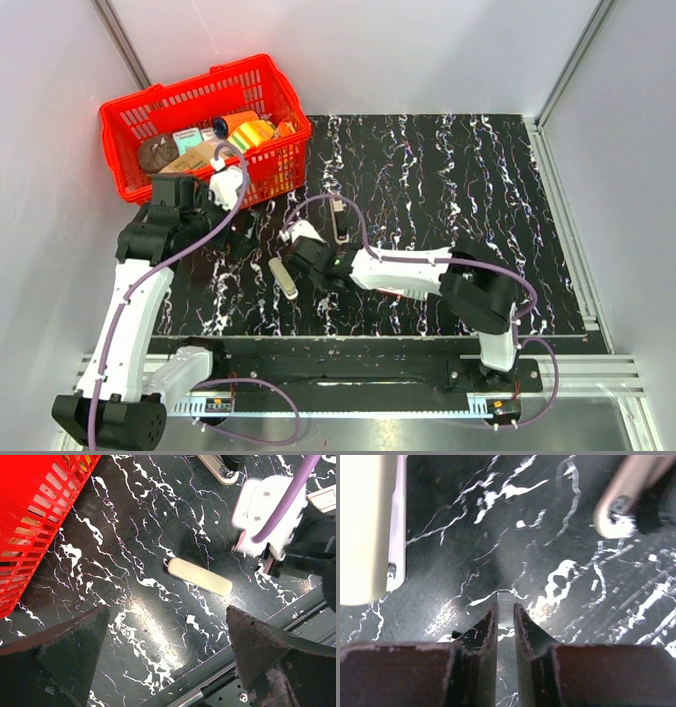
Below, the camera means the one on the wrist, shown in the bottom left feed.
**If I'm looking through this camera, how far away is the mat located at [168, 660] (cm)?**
about 36.6 centimeters

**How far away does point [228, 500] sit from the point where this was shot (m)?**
about 0.355 meters

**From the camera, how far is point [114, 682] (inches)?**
about 14.4 inches

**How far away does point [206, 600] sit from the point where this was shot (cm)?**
about 36.3 centimeters

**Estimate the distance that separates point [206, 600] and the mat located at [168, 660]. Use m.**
about 0.127 meters

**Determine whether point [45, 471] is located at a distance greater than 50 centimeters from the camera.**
nope

